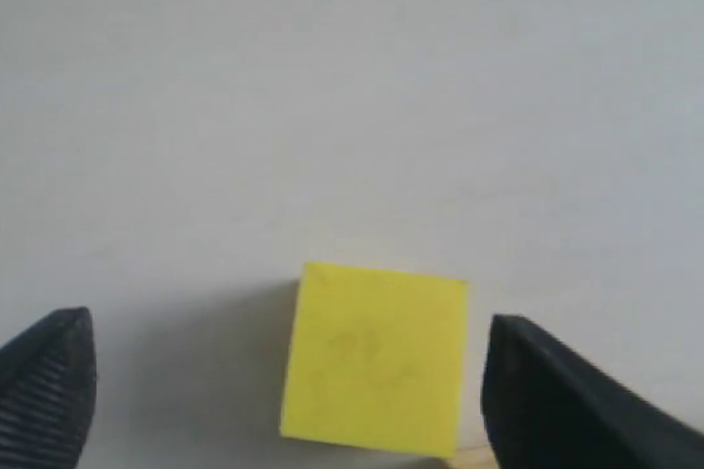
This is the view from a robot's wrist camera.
<question>With 6.8 cm more along my pointing direction, would I still be short of the yellow cube located at (379, 334)?</question>
<answer>yes</answer>
<question>Need to know: does aligning with the yellow cube located at (379, 334) require a leftward move of the jaws?</question>
<answer>no</answer>
